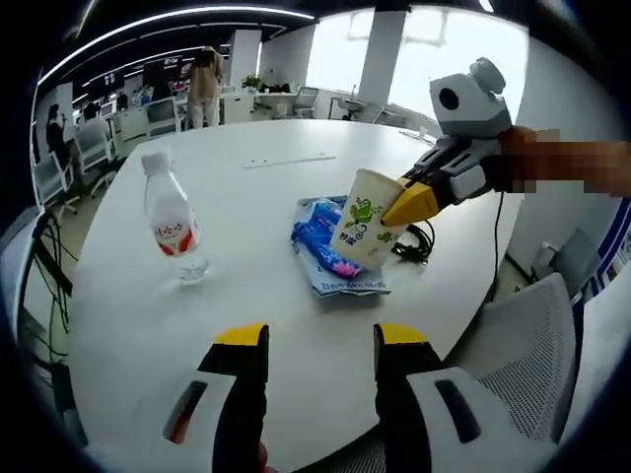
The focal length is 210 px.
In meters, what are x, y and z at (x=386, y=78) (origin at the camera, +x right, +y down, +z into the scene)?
(0.924, -2.224, 2.229)

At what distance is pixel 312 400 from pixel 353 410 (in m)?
0.044

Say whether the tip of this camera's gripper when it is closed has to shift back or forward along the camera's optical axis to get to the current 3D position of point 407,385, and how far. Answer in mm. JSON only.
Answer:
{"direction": "back", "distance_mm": 64}

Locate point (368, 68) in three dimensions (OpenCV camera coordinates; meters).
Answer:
(0.709, -2.543, 2.366)

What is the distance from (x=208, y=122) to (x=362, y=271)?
112.52 inches

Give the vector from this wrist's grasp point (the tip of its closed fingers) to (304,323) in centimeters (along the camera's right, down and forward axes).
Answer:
(-1.8, 5.2, 10.1)

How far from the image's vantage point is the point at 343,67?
283.7cm

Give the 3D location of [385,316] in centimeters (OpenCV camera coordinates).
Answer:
(8.3, 10.5, 24.5)

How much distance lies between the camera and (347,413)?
5.91 inches

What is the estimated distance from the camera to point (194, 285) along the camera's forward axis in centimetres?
23.2

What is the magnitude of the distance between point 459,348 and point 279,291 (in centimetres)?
27.1

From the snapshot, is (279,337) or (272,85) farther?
(272,85)

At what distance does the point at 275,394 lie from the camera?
0.157 meters

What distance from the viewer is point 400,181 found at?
0.577ft

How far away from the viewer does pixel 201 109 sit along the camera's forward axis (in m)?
1.945

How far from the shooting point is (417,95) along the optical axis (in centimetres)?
207.2

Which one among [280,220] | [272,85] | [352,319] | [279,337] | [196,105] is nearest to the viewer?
[279,337]

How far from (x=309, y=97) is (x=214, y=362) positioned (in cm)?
342.9

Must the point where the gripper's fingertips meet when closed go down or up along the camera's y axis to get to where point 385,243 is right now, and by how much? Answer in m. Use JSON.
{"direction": "up", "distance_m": 0.043}

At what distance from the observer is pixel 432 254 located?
1.148ft

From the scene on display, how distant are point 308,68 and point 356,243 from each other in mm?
4972

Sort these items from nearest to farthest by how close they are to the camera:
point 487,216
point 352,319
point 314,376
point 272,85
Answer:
point 314,376 < point 352,319 < point 487,216 < point 272,85

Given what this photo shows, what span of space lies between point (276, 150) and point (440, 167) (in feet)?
1.850

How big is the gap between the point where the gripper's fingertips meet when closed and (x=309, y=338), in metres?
0.109

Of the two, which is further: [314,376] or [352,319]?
[352,319]

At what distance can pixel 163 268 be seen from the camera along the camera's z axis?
23.7 centimetres

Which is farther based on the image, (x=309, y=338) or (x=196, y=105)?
(x=196, y=105)
